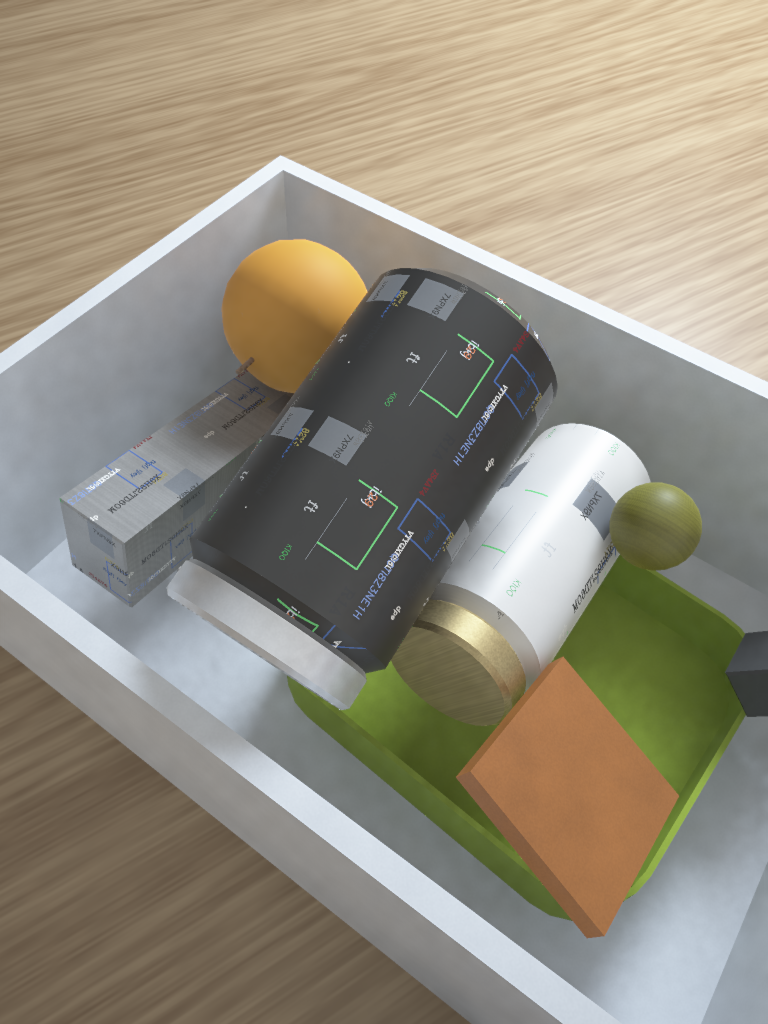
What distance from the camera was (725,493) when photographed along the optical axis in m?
0.401

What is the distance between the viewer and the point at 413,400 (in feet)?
0.883

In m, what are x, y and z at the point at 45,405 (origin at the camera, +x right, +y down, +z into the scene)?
(-0.152, -0.048, 0.373)

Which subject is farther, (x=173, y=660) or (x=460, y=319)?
(x=173, y=660)

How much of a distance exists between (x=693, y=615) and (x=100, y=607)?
290 millimetres

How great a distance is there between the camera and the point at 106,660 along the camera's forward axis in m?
0.272

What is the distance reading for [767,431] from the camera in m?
0.362

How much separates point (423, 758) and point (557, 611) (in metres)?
0.104

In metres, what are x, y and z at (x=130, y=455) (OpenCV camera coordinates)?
(-0.111, -0.025, 0.361)

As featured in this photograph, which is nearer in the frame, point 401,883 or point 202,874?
point 401,883

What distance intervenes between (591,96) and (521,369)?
543 mm

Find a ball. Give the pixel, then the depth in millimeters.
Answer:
[655, 526], 317 millimeters

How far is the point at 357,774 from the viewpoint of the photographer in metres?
0.370

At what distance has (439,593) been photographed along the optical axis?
0.313 metres

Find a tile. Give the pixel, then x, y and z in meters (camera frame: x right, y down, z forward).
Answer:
(571, 795), at (0.064, 0.097, 0.282)

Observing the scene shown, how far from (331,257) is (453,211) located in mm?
279

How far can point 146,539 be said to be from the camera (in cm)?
34.2

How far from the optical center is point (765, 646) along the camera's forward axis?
349 mm

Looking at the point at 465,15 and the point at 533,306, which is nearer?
the point at 533,306
